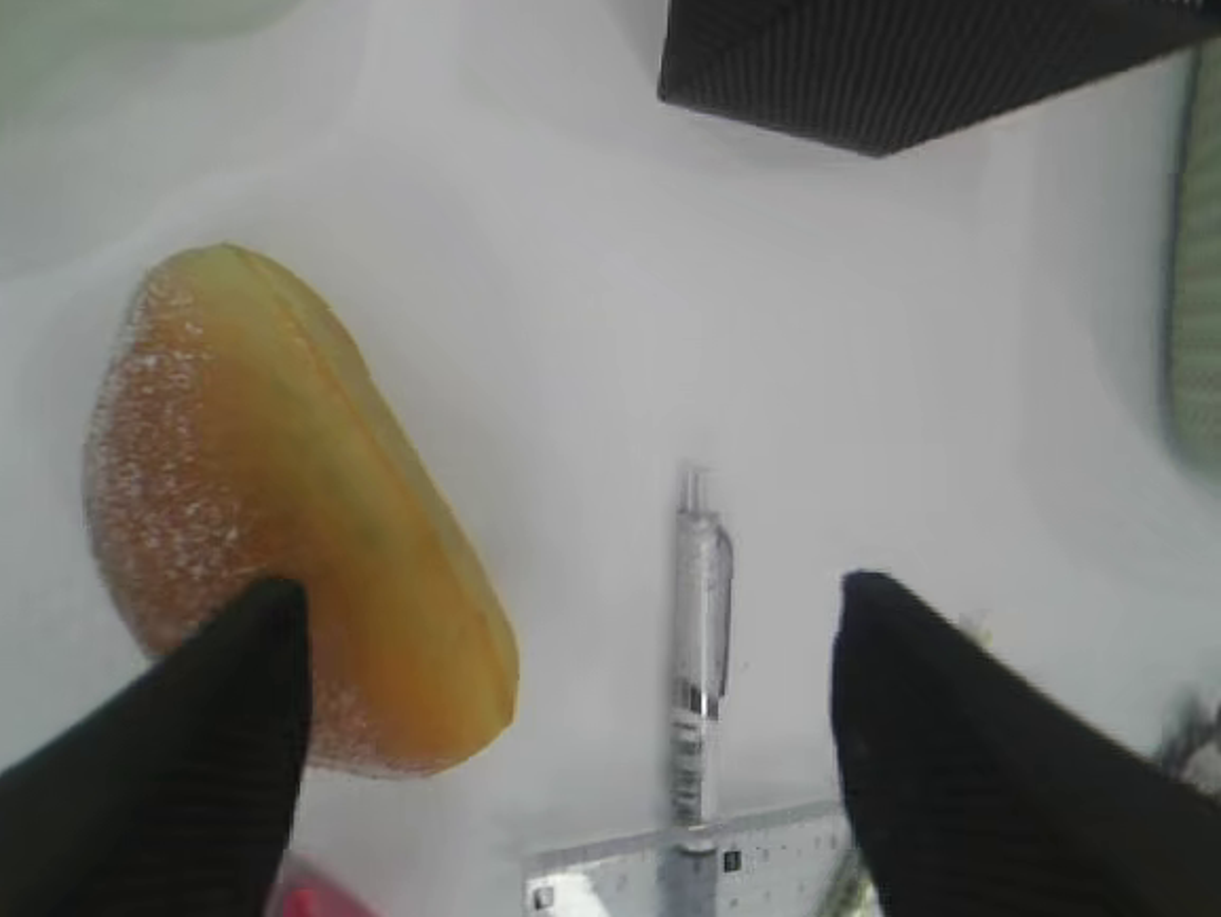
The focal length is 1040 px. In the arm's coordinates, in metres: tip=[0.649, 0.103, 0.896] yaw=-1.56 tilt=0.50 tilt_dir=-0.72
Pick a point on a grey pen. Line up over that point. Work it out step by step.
Grey pen: at (702, 647)
Going straight down, the gripper lands at: (425, 545)
Gap right in the picture ≈ 0.081 m
Gap up in the picture ≈ -0.036 m
Picture right, in the arm's axes = (cos(yaw), sin(yaw)) = (cos(-1.56), sin(-1.56)) = (0.011, -1.000)
Picture up, in the arm's axes = (-sin(yaw), cos(yaw)) = (1.000, 0.011)
Move = gap right × picture right + gap up × picture up = 0.081 × (0.011, -1.000) + (-0.036) × (1.000, 0.011) = (-0.035, -0.081) m
Goal = tip + move = (0.649, 0.103) + (-0.035, -0.081) = (0.614, 0.022) m
Length of the move = √((-0.035)² + (-0.081)²) = 0.088 m
Lined up to begin with (within 0.02 m)? 0.088 ≥ 0.02, so no
